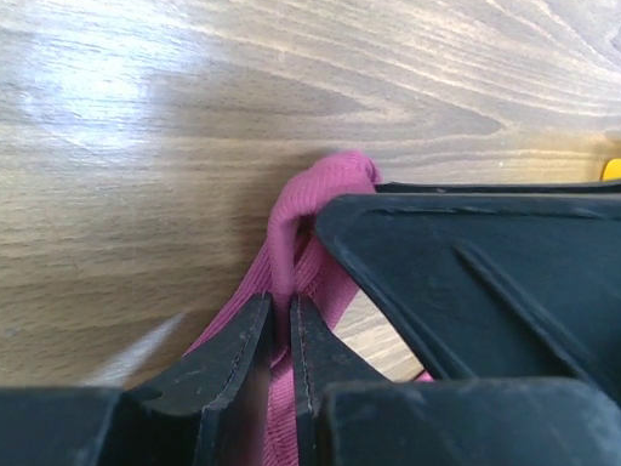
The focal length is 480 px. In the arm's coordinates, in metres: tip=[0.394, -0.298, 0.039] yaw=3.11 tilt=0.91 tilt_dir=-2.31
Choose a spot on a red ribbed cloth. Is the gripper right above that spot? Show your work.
Red ribbed cloth: pixel (292, 263)
Spot straight below the gripper: (281, 303)
Gap right in the image ~ -0.004 m
Gap up in the image ~ 0.016 m
Image right, in the arm's axes = (cos(yaw), sin(yaw)) = (cos(3.11), sin(3.11)) = (-1.000, 0.032)
Image up, in the arm's axes = (-sin(yaw), cos(yaw)) = (-0.032, -1.000)
Move = gap right * image right + gap up * image up = -0.004 * (-1.000, 0.032) + 0.016 * (-0.032, -1.000) = (0.003, -0.016) m
Target = tip + move = (0.394, -0.298) + (0.003, -0.016) = (0.397, -0.314) m
Distance to move = sqrt(0.003**2 + (-0.016)**2) = 0.016 m
Lined up (within 0.02 m)? 0.016 < 0.02, so yes
